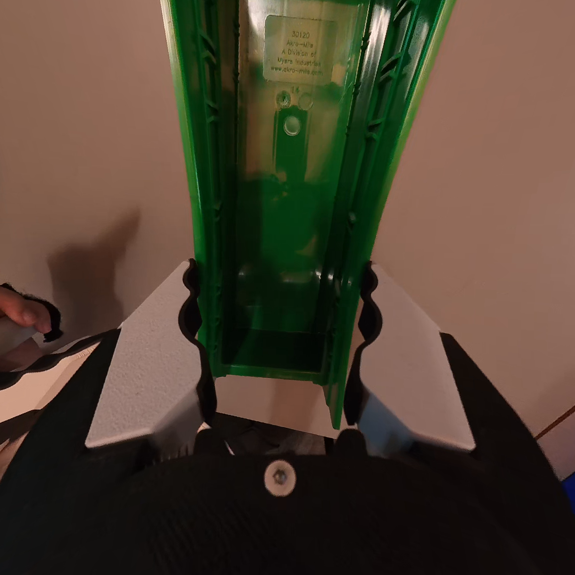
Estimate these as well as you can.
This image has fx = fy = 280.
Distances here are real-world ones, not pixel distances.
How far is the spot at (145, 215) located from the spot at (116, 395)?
228mm
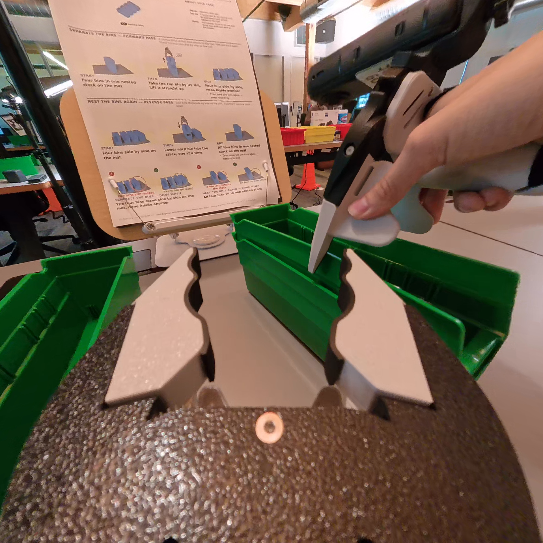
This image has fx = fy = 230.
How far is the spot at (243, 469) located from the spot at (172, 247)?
534mm
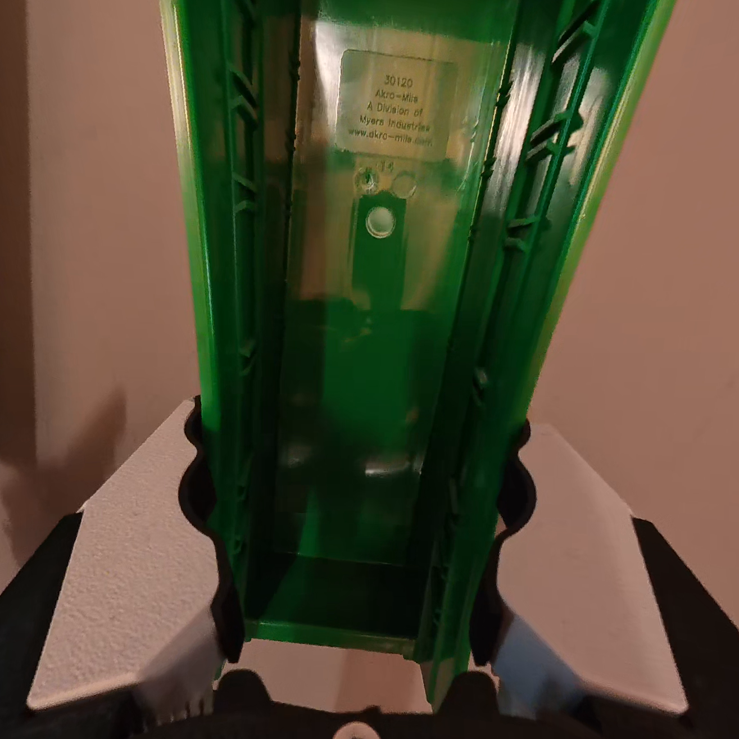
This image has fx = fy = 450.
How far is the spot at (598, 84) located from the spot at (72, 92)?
222mm
